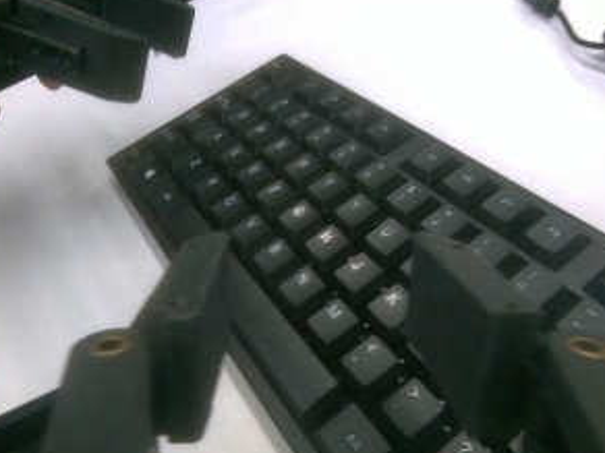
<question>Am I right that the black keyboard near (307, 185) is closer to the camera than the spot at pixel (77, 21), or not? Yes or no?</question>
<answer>no</answer>
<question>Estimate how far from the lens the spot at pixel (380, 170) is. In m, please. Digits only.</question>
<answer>0.196</answer>
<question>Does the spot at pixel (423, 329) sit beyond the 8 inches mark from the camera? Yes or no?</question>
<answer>no</answer>
